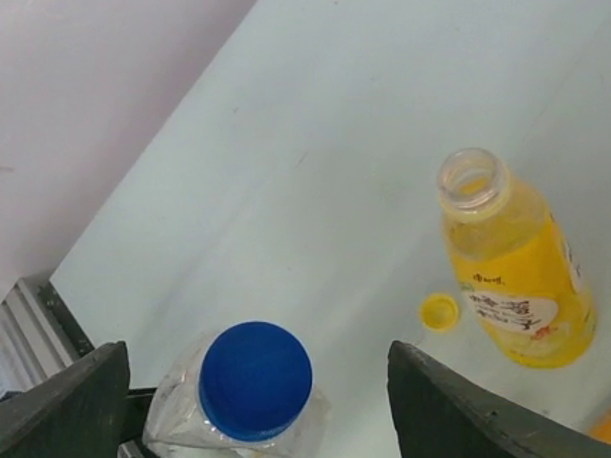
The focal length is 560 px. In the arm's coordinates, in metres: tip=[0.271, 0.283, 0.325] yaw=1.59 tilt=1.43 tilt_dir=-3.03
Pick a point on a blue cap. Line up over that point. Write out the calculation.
Blue cap: pixel (256, 369)
Spot straight below the gripper: (266, 360)
Gap right in the picture: about -0.003 m
Gap up in the picture: about -0.003 m
Picture right, in the arm's axes = (cos(yaw), sin(yaw)) = (cos(1.59), sin(1.59)) = (-0.019, 1.000)
Picture up, in the arm's axes = (-sin(yaw), cos(yaw)) = (-1.000, -0.019)
Move = gap right * picture right + gap up * picture up = -0.003 * (-0.019, 1.000) + (-0.003) * (-1.000, -0.019) = (0.003, -0.003) m
Goal = tip + move = (0.271, 0.283) + (0.003, -0.003) = (0.274, 0.280) m
Distance to move = sqrt(0.003^2 + (-0.003)^2) = 0.004 m
Already lined up (within 0.02 m)? 0.004 < 0.02, so yes
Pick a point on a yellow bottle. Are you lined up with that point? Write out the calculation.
Yellow bottle: pixel (522, 286)
Spot straight below the gripper: (266, 360)
Gap right in the picture: about 0.056 m
Gap up in the picture: about 0.079 m
Picture right, in the arm's axes = (cos(yaw), sin(yaw)) = (cos(1.59), sin(1.59)) = (-0.019, 1.000)
Picture up, in the arm's axes = (-sin(yaw), cos(yaw)) = (-1.000, -0.019)
Move = gap right * picture right + gap up * picture up = 0.056 * (-0.019, 1.000) + 0.079 * (-1.000, -0.019) = (-0.080, 0.054) m
Goal = tip + move = (0.271, 0.283) + (-0.080, 0.054) = (0.191, 0.337) m
Distance to move = sqrt((-0.080)^2 + 0.054^2) = 0.097 m
Lined up (within 0.02 m)? 0.097 >= 0.02, so no
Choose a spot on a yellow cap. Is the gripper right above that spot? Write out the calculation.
Yellow cap: pixel (441, 312)
Spot straight below the gripper: (266, 360)
Gap right in the picture: about -0.017 m (as if seen from straight overhead; perspective puts the point's pixel right of the landing spot)
Gap up in the picture: about 0.142 m
Picture right, in the arm's axes = (cos(yaw), sin(yaw)) = (cos(1.59), sin(1.59)) = (-0.019, 1.000)
Picture up, in the arm's axes = (-sin(yaw), cos(yaw)) = (-1.000, -0.019)
Move = gap right * picture right + gap up * picture up = -0.017 * (-0.019, 1.000) + 0.142 * (-1.000, -0.019) = (-0.142, -0.020) m
Goal = tip + move = (0.271, 0.283) + (-0.142, -0.020) = (0.129, 0.263) m
Distance to move = sqrt((-0.142)^2 + (-0.020)^2) = 0.143 m
Lined up (within 0.02 m)? 0.143 >= 0.02, so no
